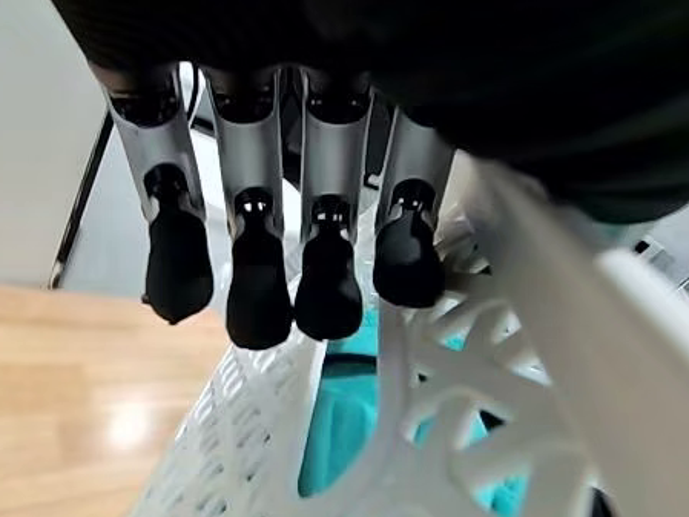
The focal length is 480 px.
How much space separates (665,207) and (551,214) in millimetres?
16

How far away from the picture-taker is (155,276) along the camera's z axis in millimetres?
112

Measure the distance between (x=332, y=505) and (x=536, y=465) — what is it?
5.5cm

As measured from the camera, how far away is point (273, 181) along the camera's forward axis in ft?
0.404

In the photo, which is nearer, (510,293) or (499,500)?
(510,293)

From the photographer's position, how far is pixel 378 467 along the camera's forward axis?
9.9cm

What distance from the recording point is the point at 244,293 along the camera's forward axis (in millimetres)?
111

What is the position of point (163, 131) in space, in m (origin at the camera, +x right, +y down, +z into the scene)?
(-0.041, -0.029, 0.110)

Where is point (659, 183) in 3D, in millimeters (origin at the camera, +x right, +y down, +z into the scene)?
(42, -10, 70)

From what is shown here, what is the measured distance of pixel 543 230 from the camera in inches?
2.96

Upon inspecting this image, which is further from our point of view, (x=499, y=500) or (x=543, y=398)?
(x=499, y=500)

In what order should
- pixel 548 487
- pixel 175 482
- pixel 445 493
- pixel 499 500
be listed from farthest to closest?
1. pixel 175 482
2. pixel 499 500
3. pixel 445 493
4. pixel 548 487

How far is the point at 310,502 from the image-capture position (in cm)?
11.1

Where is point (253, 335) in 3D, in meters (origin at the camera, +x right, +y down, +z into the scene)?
(-0.021, 0.018, 0.109)

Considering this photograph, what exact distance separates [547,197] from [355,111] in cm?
3.8

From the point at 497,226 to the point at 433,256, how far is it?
1.6 centimetres

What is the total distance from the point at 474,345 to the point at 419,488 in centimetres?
2.9

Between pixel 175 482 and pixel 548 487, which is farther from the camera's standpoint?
pixel 175 482

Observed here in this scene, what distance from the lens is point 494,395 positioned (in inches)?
3.12

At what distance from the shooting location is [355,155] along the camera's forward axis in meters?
0.108

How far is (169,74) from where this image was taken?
7.8 centimetres

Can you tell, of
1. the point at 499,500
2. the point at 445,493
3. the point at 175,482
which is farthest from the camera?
the point at 175,482
